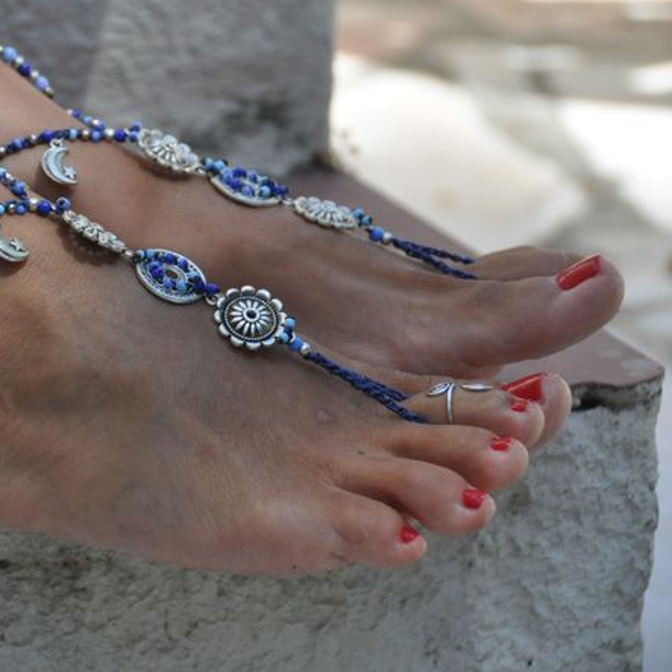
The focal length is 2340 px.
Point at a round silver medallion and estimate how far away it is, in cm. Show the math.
Pixel: (249, 317)
Opposite edges: (216, 308), (284, 326)
Apparent size = sqrt((284 - 216)**2 + (326 - 308)**2) = 70 px
Real size ~ 2.2 cm
Depth = focal length * real size / apparent size = 2340 * 2.2 / 70 = 73.5 cm
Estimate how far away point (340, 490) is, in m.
0.70
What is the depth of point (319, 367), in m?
0.72
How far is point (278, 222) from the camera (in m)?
0.79
